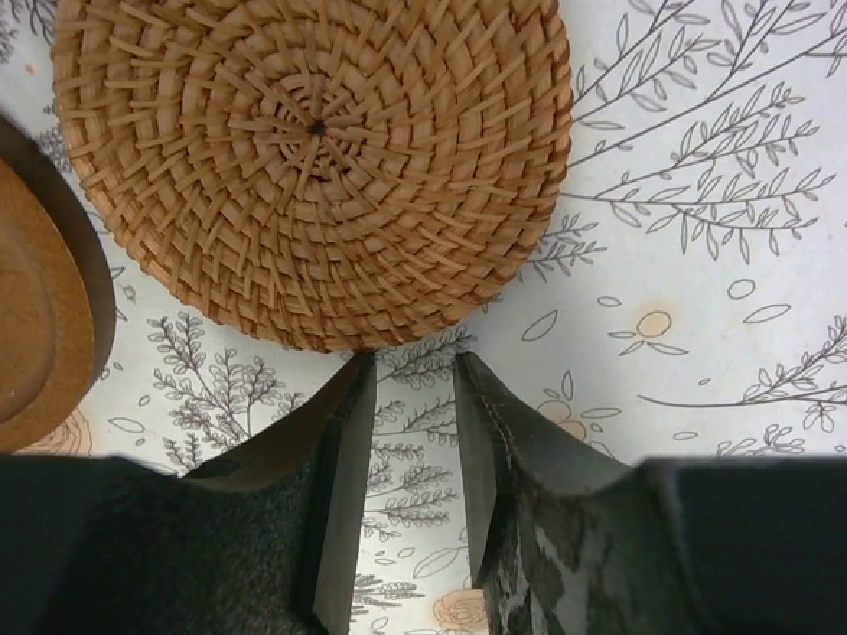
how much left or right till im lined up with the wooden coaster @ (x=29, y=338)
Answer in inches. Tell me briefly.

The side-to-side move that centers the gripper on the wooden coaster @ (x=29, y=338) is 3.7 inches left.

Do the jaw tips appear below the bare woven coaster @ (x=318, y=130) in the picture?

Yes.

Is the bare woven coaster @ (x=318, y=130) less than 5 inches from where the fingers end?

yes

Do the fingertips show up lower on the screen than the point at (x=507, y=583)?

No.

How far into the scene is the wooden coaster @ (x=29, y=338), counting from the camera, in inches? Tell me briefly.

The wooden coaster @ (x=29, y=338) sits 5.4 inches from the camera.

